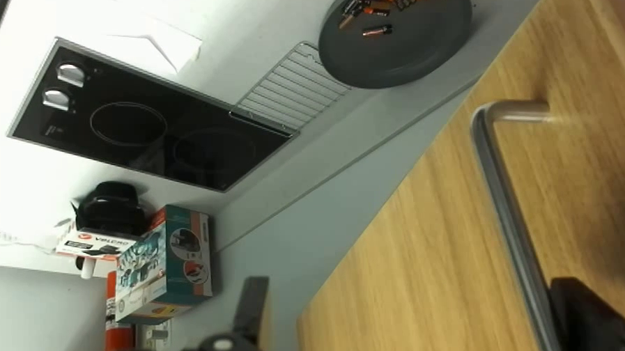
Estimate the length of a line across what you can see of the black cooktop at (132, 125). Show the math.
Physical span: about 48.4 cm
Endpoints: (35, 87), (249, 171)
Apparent span = sqrt((249 - 35)^2 + (171 - 87)^2) = 230 px
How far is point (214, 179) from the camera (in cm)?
124.7
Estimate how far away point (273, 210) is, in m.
1.24
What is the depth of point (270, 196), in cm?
125.9
